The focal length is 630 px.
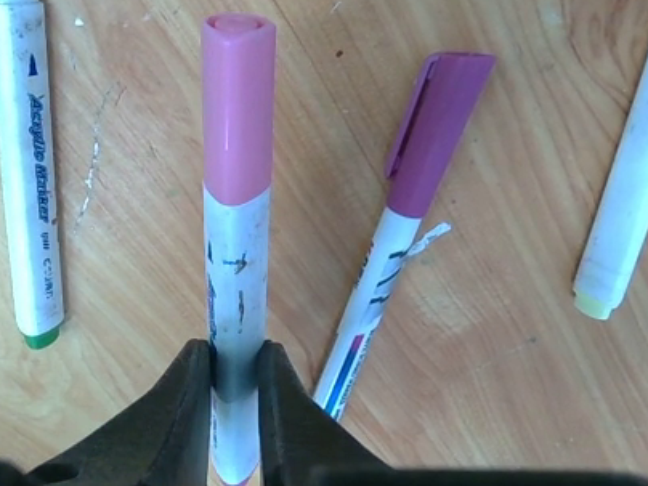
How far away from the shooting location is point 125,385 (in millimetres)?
192

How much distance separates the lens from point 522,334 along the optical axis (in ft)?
0.64

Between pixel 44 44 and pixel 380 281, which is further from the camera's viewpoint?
pixel 380 281

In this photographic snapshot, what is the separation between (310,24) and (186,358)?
0.08 meters

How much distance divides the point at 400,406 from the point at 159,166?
11.0cm

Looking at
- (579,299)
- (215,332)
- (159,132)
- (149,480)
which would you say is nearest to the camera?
(149,480)

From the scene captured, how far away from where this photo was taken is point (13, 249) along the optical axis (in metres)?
0.16

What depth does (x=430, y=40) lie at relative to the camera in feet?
0.50

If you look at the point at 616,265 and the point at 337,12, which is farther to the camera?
the point at 616,265

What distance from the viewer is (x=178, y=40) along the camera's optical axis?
0.15m

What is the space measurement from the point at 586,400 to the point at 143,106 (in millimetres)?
167

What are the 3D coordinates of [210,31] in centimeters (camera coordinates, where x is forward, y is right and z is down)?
(9.7, -1.8, -3.3)

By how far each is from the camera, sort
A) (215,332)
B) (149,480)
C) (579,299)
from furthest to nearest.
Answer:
(579,299) → (215,332) → (149,480)

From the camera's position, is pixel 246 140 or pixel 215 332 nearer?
pixel 246 140

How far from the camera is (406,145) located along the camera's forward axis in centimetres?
16.0

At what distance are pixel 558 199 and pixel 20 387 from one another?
6.71 inches

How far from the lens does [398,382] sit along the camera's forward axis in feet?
0.66

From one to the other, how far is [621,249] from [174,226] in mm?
119

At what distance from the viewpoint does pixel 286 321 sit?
0.19 metres

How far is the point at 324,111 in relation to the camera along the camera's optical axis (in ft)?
0.52

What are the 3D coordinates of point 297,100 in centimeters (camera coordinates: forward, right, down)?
(15.6, -0.7, -3.5)

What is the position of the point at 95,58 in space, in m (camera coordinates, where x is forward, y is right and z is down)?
(0.146, -0.055, -0.044)

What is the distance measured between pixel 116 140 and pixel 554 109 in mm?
111
